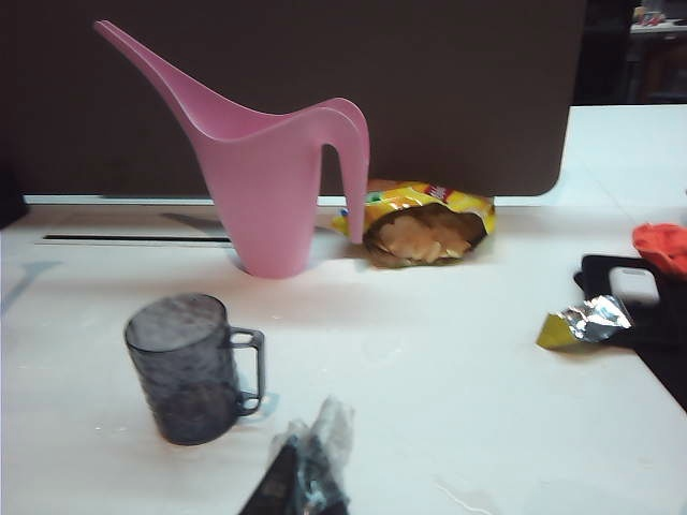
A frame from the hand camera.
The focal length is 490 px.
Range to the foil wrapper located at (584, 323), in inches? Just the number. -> 18.7
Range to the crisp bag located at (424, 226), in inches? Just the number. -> 25.9
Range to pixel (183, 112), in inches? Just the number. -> 21.7
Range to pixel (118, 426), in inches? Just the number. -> 16.6
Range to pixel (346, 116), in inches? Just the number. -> 19.9
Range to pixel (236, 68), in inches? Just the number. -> 28.0
